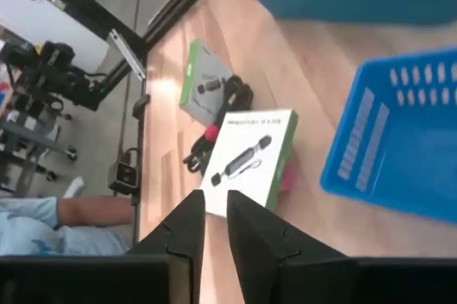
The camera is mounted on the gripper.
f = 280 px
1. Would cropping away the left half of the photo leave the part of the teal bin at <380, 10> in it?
yes
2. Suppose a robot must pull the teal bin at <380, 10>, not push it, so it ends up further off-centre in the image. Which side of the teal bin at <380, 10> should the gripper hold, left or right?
right
